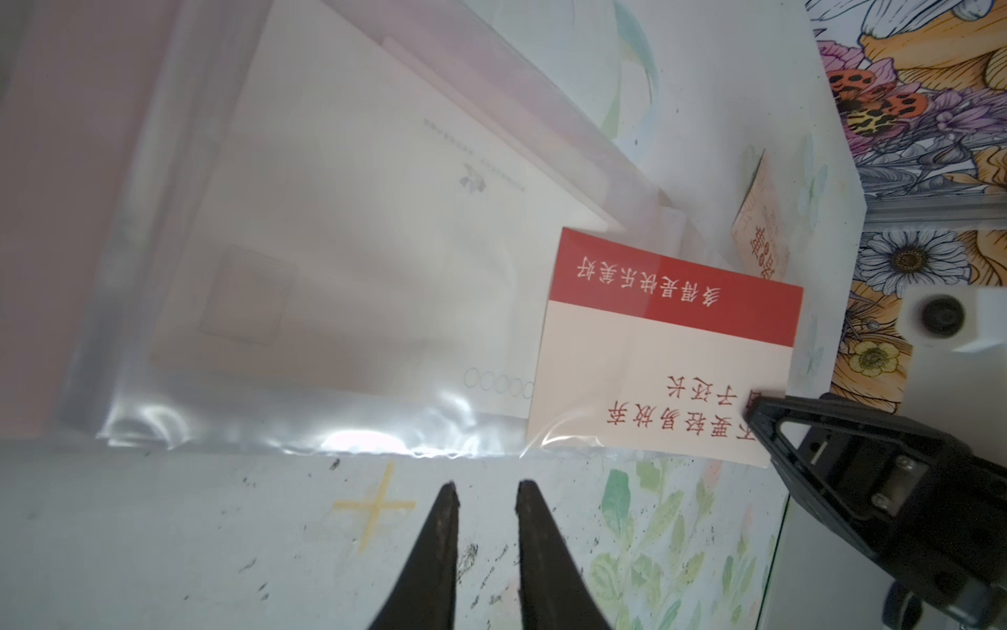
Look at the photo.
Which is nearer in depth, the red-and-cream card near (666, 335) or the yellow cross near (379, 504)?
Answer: the yellow cross
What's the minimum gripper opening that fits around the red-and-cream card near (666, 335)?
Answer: 95 mm
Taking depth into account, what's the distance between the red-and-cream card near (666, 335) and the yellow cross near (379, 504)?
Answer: 152 mm
